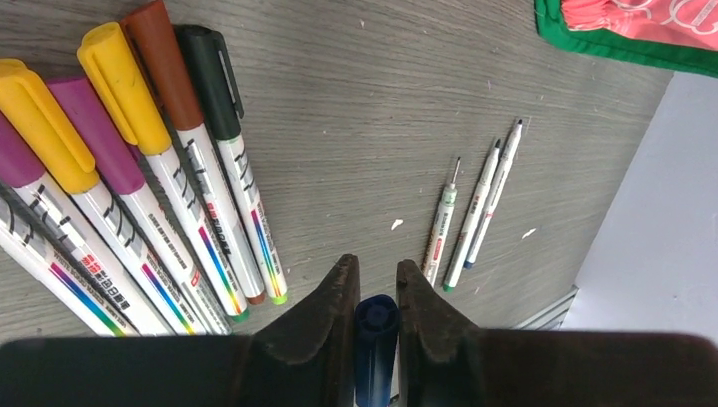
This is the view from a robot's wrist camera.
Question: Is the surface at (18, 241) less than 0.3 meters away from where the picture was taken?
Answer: Yep.

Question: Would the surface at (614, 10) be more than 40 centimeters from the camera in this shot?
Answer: Nope.

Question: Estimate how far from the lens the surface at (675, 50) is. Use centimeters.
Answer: 30.9 centimeters.

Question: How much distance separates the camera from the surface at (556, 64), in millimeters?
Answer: 338 millimeters.

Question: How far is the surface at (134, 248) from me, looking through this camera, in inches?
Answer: 6.4 inches.

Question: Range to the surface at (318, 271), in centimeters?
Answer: 25.4 centimeters.

